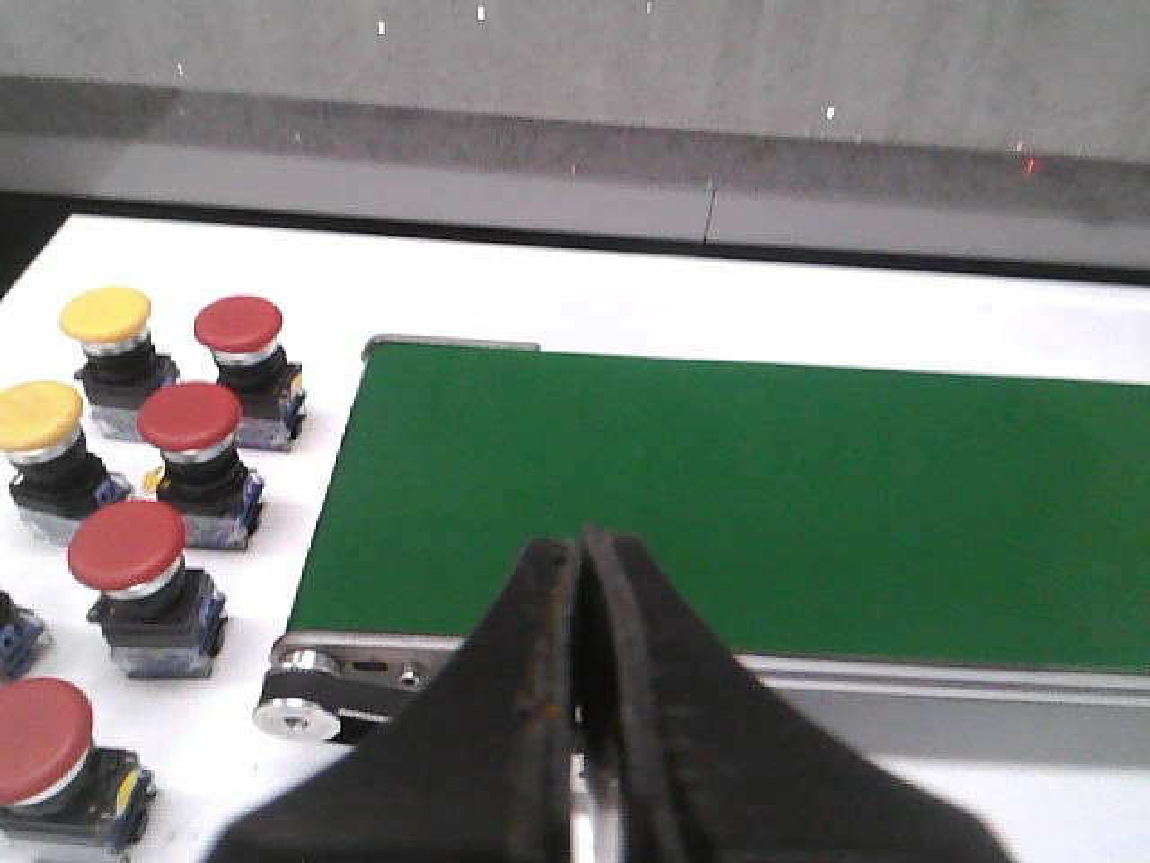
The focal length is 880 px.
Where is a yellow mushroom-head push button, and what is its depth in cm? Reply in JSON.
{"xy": [105, 319], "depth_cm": 39.4}
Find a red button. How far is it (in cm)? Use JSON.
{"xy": [45, 714], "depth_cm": 26.7}
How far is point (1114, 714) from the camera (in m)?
0.372
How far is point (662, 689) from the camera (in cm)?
7.5
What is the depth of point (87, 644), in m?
0.363
